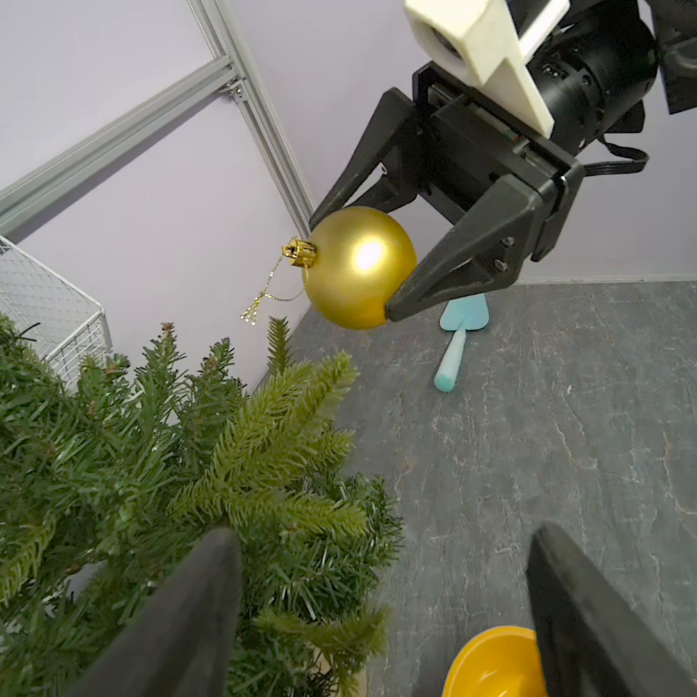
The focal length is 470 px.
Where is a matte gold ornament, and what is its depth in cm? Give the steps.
Location: (356, 258)
Edge pixels: (310, 300), (407, 233)
Span in the image = sqrt((407 - 310)^2 + (300 - 233)^2) = 118 px
Physical span ≈ 5.3 cm
Distance from the camera = focal length * physical span / span in the image = 470 * 5.3 / 118 = 21.1 cm
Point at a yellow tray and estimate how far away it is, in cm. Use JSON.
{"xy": [495, 679], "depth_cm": 35.1}
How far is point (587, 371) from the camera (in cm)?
55.3
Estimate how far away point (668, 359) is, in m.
0.528
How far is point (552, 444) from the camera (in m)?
0.500
